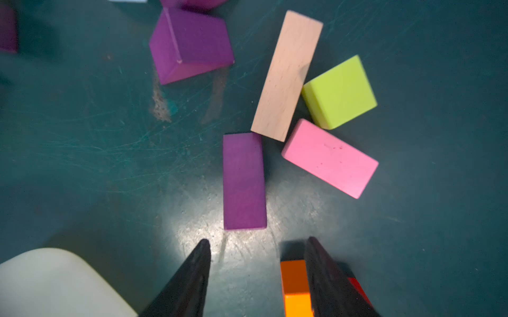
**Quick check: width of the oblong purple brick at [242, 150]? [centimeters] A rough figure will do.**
3 cm

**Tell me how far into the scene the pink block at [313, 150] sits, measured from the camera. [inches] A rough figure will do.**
5 in

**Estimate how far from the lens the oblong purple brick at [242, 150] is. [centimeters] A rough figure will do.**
12 cm

